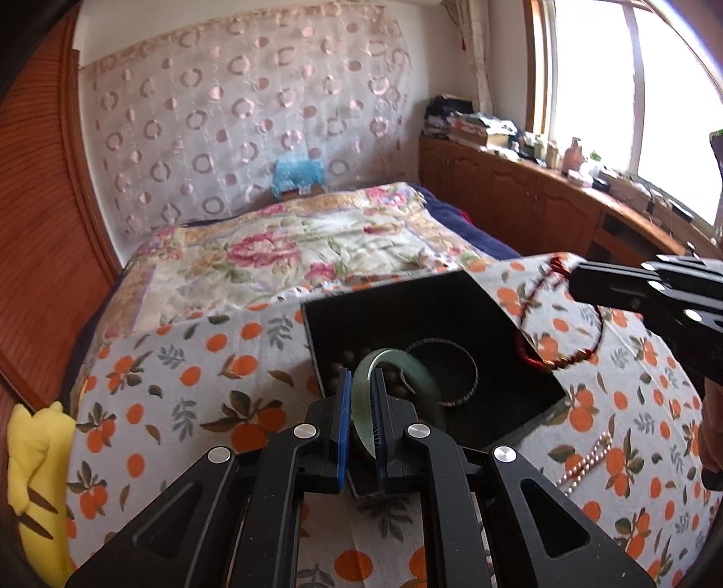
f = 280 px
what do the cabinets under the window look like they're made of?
They look like reddish-brown wood.

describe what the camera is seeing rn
A gripper holds a pale green ring over an open black box on a fruit-print cloth, with another gripper holding a red beaded loop at the right and a bedroom with a floral-covered bed behind.

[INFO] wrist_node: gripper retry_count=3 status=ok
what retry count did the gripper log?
The log shows a retry count of 3.

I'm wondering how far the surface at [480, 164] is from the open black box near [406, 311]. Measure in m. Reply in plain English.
My estimate is 1.662 m.

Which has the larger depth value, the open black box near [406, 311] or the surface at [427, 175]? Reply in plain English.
The surface at [427, 175] sits farther back.

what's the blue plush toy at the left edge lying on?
The plush-looking thing at the left edge is yellow with dark stripes, not blue.

